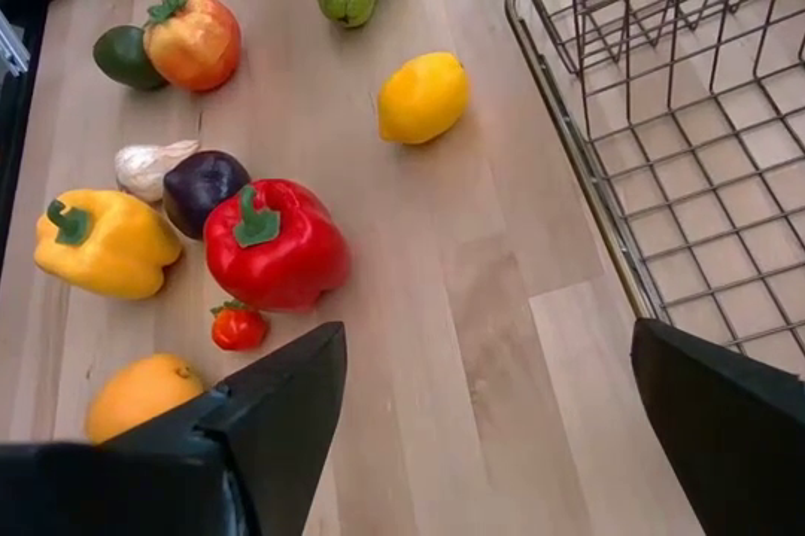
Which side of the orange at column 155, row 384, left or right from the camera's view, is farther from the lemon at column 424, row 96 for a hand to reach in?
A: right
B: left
B
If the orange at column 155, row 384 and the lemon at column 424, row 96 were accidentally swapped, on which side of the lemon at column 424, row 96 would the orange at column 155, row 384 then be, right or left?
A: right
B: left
A
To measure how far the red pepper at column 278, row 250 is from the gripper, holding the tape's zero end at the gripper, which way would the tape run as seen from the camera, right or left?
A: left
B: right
A
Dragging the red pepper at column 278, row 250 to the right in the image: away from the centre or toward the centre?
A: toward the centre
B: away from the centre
A
